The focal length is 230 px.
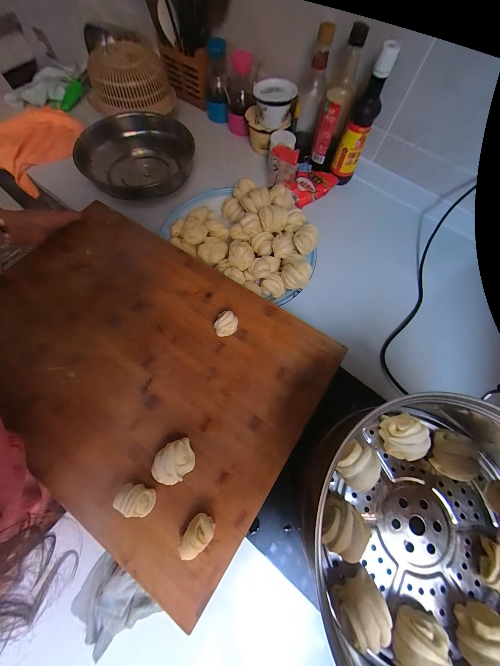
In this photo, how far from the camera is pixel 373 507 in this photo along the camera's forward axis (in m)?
0.257

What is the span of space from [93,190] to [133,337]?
1.233ft

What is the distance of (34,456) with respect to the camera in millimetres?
315

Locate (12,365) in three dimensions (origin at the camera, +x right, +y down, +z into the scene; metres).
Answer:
(-0.376, 0.052, 0.358)

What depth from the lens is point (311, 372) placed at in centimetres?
35.6

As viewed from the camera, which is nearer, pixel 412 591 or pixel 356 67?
pixel 412 591

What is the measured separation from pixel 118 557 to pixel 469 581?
390 millimetres

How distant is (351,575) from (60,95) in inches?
46.51

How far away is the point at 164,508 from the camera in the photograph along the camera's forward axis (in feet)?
0.962

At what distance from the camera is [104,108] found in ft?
1.762

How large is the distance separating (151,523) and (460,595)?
1.132ft

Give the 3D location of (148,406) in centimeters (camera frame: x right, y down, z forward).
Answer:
(-15.2, 11.0, 33.8)

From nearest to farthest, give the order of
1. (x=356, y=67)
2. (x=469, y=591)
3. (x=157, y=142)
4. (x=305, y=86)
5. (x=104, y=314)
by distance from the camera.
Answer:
(x=469, y=591)
(x=104, y=314)
(x=356, y=67)
(x=305, y=86)
(x=157, y=142)

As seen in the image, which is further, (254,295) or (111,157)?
(111,157)

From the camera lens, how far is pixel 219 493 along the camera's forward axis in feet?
0.977

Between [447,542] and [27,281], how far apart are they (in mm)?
728

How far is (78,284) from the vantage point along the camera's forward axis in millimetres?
419

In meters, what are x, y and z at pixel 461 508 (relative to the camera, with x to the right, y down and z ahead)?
(0.241, 0.199, 0.257)

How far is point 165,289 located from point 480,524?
0.526m

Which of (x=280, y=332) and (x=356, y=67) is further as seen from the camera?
(x=356, y=67)

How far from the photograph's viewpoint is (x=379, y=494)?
262mm

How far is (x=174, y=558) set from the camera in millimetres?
274

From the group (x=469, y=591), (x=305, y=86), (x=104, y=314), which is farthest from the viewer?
(x=305, y=86)
